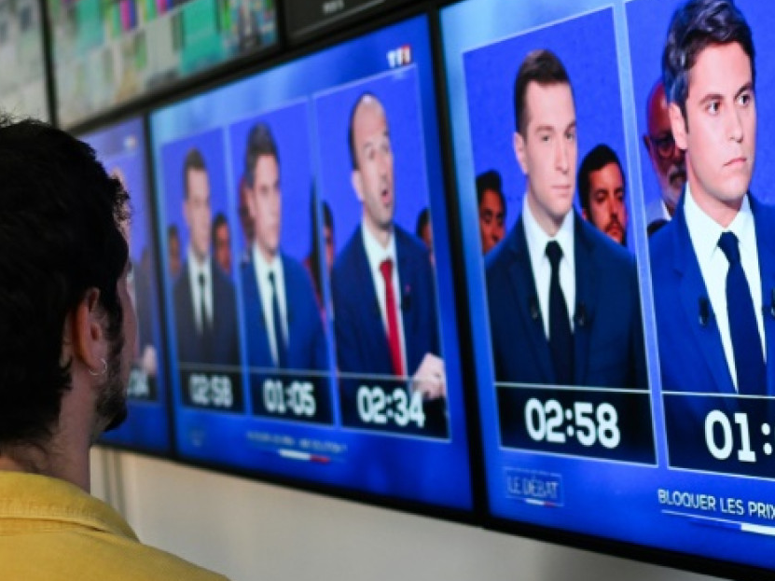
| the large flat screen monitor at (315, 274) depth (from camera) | 3.0 meters |
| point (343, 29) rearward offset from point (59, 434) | 0.8 meters |
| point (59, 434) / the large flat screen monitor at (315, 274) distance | 1.0 meters |
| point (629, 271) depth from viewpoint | 2.4 meters |
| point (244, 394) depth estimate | 3.2 meters |
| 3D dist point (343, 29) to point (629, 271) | 0.7 meters |
